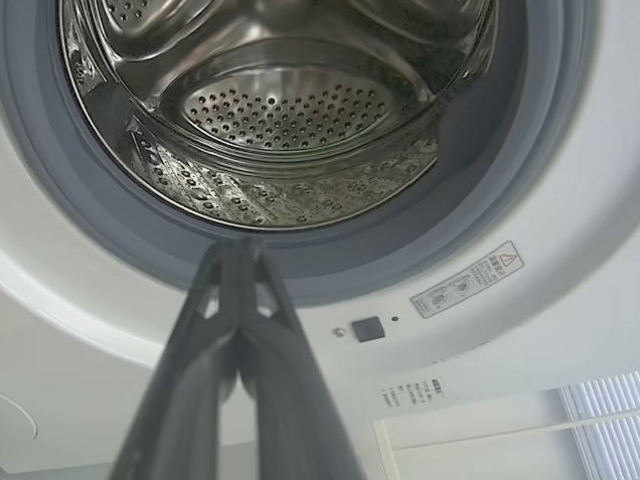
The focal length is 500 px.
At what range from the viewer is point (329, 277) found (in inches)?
15.05

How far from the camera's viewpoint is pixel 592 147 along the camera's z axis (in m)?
0.32

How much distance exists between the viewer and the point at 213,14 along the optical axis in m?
0.62

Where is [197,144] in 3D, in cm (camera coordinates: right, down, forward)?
(-18.1, -14.1, 71.6)

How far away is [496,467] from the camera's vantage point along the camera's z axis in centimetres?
214.1

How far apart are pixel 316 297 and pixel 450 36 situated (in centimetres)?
42.5

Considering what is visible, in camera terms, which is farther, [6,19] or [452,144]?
[452,144]

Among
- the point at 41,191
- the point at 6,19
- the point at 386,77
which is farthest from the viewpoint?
the point at 386,77

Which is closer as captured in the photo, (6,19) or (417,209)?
(6,19)

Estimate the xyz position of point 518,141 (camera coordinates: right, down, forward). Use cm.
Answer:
(11.9, -6.0, 31.7)

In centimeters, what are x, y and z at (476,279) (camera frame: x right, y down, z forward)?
(11.3, 2.9, 38.5)

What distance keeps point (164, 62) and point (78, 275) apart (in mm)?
394

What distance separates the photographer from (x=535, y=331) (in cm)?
39.0

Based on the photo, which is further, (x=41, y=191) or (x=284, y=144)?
(x=284, y=144)

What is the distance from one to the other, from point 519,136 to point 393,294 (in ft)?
0.48

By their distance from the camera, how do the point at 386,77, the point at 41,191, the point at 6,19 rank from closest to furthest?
the point at 6,19, the point at 41,191, the point at 386,77

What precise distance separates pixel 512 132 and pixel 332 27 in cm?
39.6

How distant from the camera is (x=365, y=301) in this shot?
399 millimetres

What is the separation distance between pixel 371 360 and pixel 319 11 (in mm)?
439

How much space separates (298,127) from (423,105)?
0.17 meters

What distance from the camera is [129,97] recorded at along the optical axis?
66.7 centimetres

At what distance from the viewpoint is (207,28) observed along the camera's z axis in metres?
0.63

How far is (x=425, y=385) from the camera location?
42.8 cm
